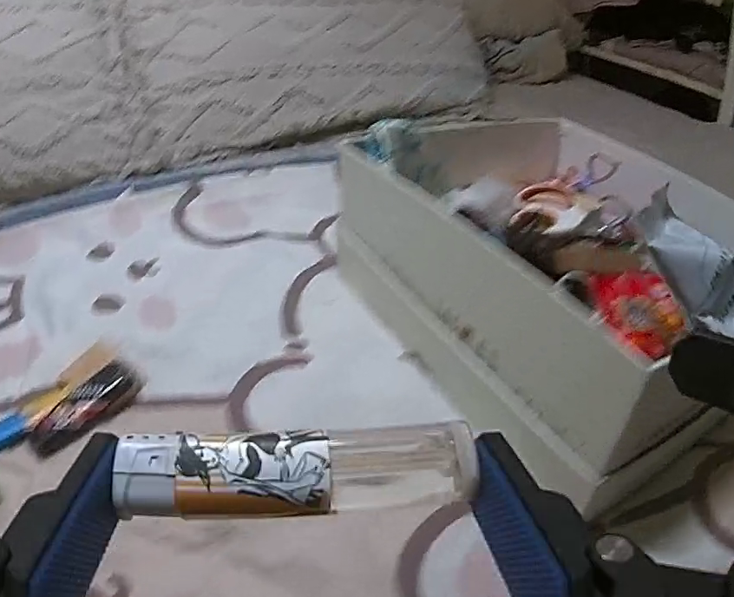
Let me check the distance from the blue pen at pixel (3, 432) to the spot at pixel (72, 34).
Somewhere around 652 mm.
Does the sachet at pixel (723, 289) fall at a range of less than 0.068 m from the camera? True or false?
False.
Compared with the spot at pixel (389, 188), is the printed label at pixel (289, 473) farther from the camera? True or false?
False.
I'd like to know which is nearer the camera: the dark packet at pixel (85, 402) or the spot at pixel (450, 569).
Looks like the spot at pixel (450, 569).
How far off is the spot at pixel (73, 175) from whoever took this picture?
It's roughly 621 mm from the lens.
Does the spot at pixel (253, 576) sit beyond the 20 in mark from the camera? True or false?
False.
